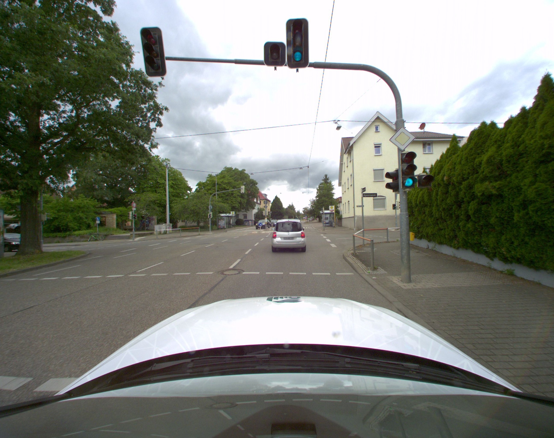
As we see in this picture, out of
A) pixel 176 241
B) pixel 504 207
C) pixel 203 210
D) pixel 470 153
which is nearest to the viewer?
pixel 504 207

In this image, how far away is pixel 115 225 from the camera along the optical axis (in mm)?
30457

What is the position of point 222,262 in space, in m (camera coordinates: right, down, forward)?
(-2.18, 1.65, 7.71)

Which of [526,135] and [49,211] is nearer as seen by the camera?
[526,135]

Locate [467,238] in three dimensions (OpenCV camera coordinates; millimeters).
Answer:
(5299, 578, 5900)

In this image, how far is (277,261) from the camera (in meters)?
7.71

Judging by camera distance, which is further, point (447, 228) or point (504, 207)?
point (447, 228)

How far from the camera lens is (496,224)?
4.68 m

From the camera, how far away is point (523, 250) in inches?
164

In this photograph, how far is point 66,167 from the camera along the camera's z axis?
1199cm

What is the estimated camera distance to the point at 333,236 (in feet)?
62.6

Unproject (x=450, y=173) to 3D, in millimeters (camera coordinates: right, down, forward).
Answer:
(5025, -1283, 6145)

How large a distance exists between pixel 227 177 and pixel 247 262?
45060 millimetres

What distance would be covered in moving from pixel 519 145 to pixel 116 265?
12226 millimetres

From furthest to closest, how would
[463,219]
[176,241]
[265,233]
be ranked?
[265,233]
[176,241]
[463,219]

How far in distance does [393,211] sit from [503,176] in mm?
19775

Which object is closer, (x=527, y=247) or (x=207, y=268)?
(x=527, y=247)

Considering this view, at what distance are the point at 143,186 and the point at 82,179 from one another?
3329 cm

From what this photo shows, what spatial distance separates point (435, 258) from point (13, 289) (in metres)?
12.2

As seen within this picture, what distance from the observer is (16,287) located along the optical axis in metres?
5.58

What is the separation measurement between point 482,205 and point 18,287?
12054 millimetres

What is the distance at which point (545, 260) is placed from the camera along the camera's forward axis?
3863 mm

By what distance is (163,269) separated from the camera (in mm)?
6937
